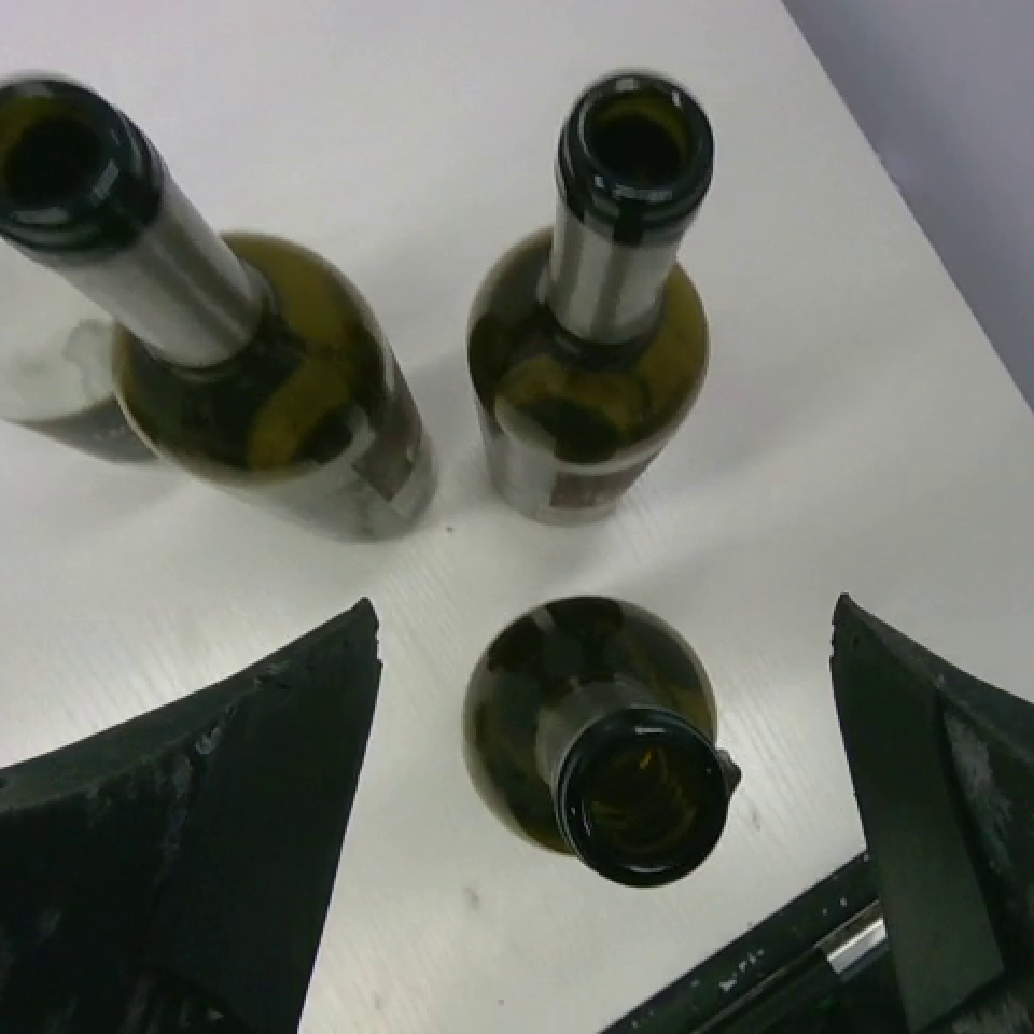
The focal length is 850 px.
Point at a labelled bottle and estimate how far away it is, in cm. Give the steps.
Location: (257, 371)
Opposite edges: (123, 408), (248, 235)
Apparent span = √((248 − 123)² + (408 − 235)²) = 213 px
True span ≈ 5.8 cm
Distance from the camera = focal length × true span ÷ apparent span = 850 × 5.8 ÷ 213 = 23.1 cm
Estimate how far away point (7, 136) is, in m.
0.14
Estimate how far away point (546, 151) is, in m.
0.46
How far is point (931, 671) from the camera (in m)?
0.11
